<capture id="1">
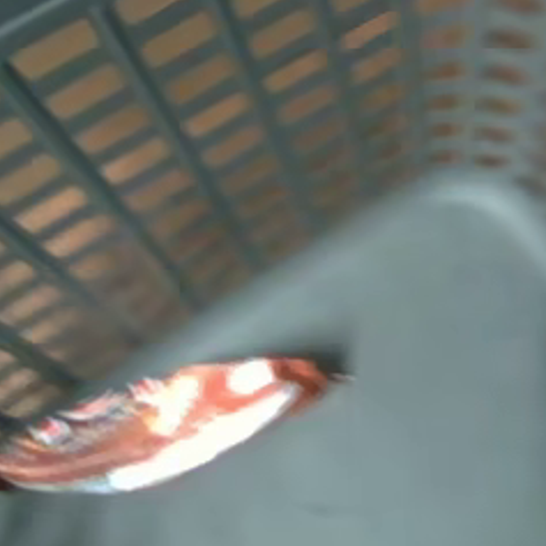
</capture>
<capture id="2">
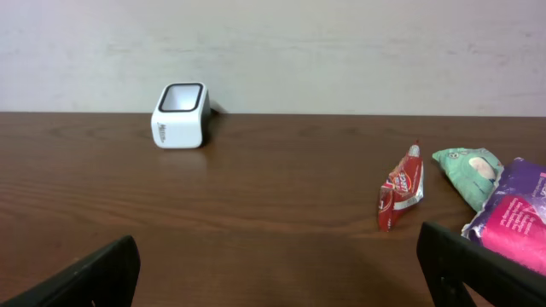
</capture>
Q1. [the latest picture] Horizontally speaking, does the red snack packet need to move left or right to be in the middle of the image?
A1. left

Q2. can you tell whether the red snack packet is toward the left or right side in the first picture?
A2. left

